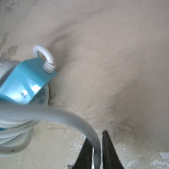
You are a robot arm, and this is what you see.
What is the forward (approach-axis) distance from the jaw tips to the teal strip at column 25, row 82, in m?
about 0.031m
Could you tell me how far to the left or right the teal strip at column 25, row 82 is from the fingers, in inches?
3.2in left
